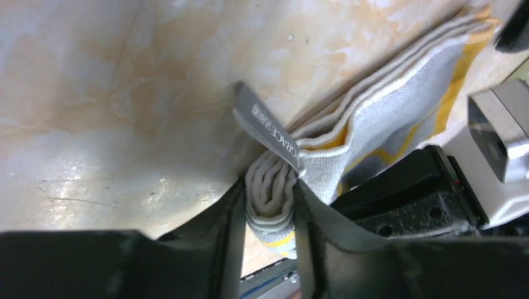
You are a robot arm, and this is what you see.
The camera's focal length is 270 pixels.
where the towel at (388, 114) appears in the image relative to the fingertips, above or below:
above
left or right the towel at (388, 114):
right
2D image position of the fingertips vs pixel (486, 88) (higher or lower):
lower
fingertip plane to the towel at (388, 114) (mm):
40
